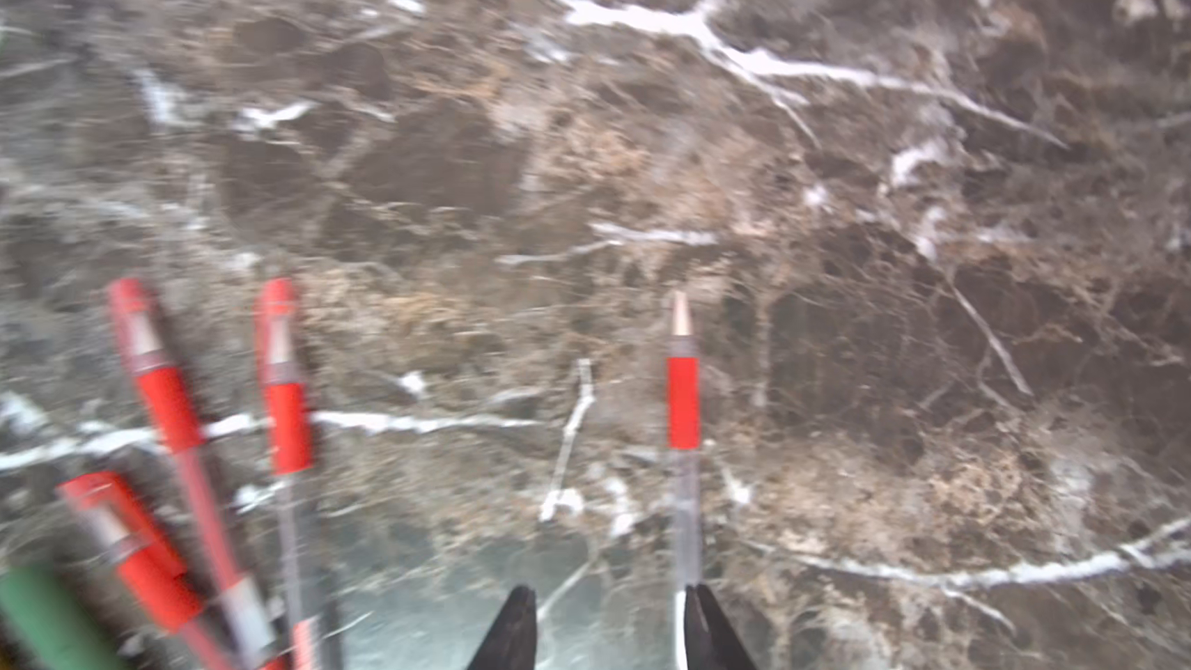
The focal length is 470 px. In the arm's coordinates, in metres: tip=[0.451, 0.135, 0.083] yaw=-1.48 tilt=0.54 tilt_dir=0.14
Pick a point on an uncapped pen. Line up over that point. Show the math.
Uncapped pen: pixel (683, 409)
Where the gripper would land: (613, 473)
Error right in the picture ≈ 0.025 m
Error up in the picture ≈ 0.022 m
Picture right, in the arm's axes = (cos(yaw), sin(yaw)) = (cos(-1.48), sin(-1.48)) = (0.091, -0.996)
Picture up, in the arm's axes = (-sin(yaw), cos(yaw)) = (0.996, 0.091)
Move = error right * picture right + error up * picture up = 0.025 * (0.091, -0.996) + 0.022 * (0.996, 0.091) = (0.024, -0.023) m
Target = tip + move = (0.451, 0.135) + (0.024, -0.023) = (0.475, 0.112) m
Distance to move = sqrt(0.024^2 + (-0.023)^2) = 0.033 m
Already lined up (within 0.02 m)? 0.033 >= 0.02, so no
